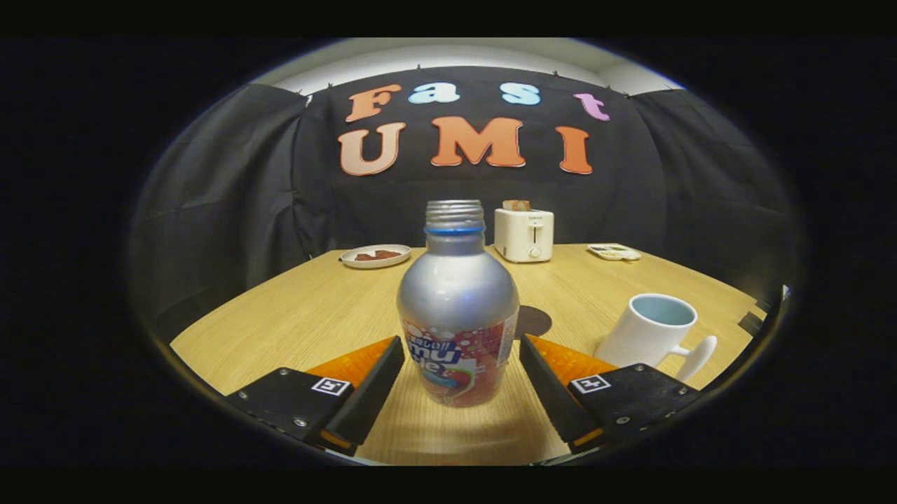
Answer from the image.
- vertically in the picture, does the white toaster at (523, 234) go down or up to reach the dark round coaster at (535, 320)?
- Down.
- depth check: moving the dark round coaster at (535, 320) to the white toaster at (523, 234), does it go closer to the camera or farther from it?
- Farther.
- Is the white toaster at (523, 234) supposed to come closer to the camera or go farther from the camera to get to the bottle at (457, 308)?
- Closer.
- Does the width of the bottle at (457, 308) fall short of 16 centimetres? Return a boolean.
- True
